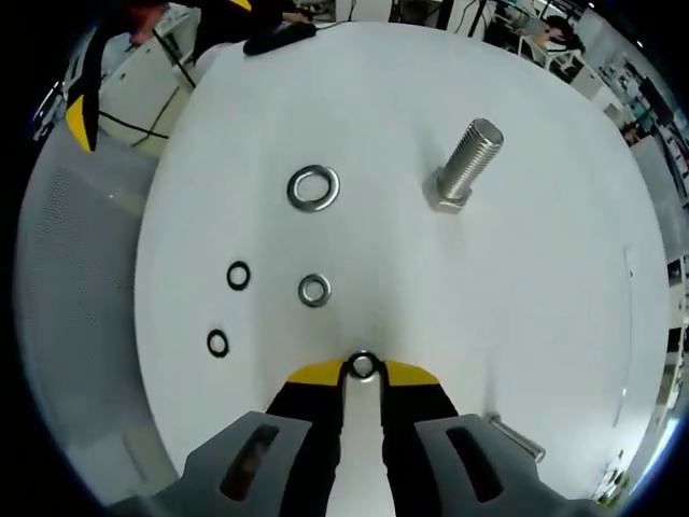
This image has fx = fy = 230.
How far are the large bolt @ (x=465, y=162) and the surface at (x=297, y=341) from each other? 13.5 centimetres.
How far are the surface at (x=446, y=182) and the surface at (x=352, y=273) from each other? 7.8 centimetres.
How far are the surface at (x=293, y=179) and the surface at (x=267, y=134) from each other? 5.8 centimetres.
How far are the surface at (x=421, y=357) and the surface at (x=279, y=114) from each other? 21.6 centimetres.
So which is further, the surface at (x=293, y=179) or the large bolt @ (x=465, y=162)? The surface at (x=293, y=179).
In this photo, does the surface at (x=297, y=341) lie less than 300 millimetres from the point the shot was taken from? Yep.
